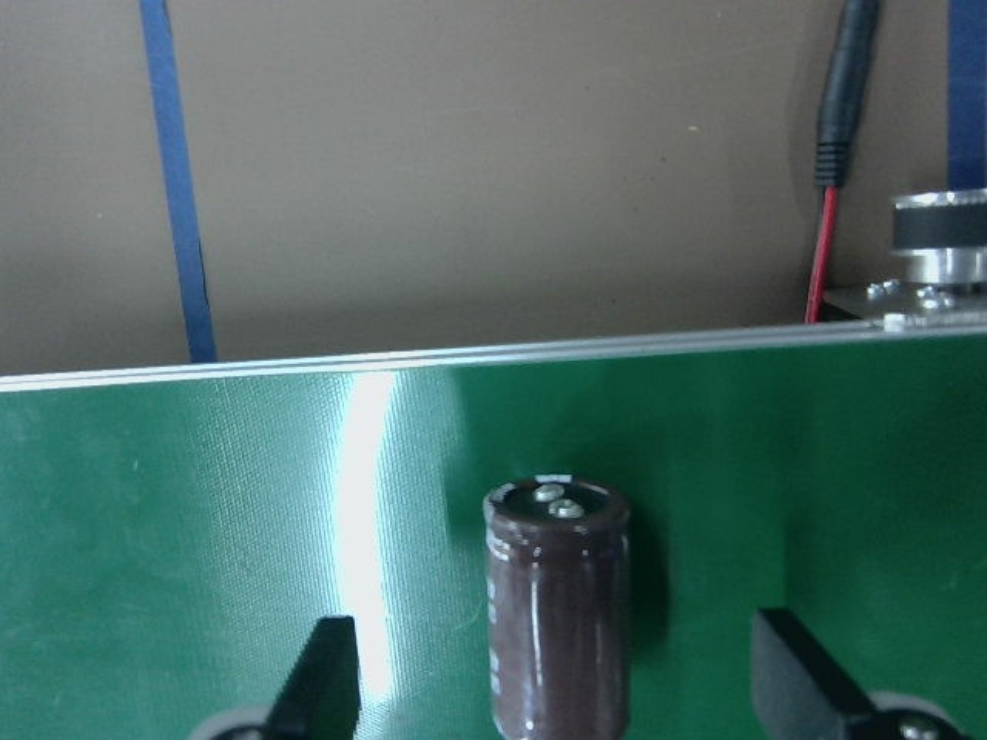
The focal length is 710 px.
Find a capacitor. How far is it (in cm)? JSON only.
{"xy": [559, 617], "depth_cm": 14.8}
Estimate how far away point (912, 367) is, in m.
0.151
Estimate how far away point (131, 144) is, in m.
0.243
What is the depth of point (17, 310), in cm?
26.3
